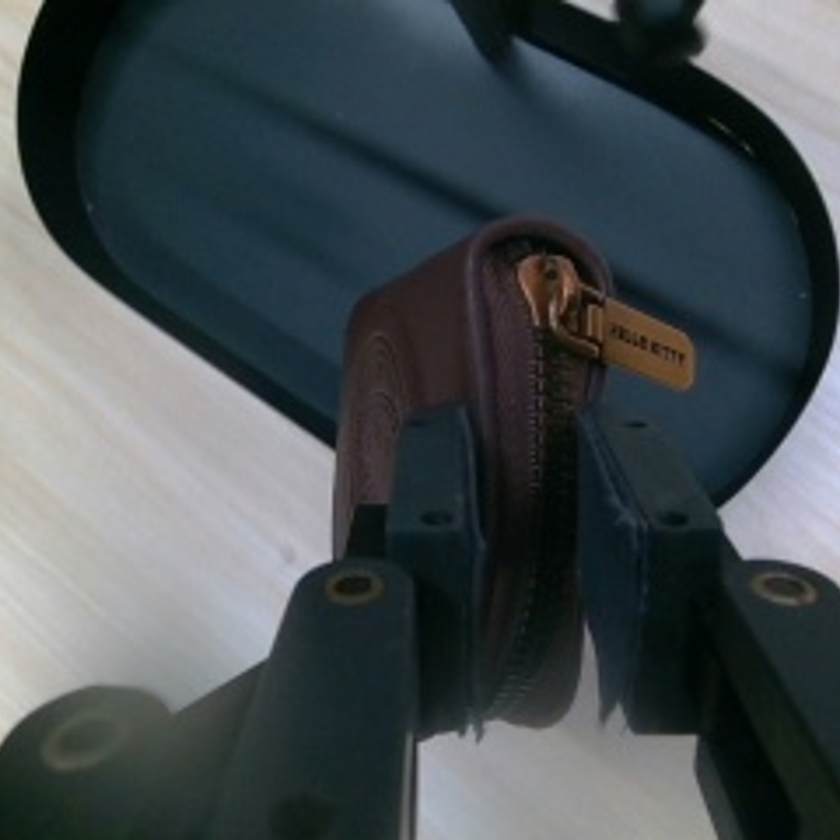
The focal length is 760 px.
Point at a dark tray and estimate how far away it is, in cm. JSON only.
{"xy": [278, 141], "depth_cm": 28.0}
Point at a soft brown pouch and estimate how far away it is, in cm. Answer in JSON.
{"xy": [495, 355], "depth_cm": 10.8}
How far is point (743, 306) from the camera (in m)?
0.235
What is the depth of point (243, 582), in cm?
27.9
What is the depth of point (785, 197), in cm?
23.1
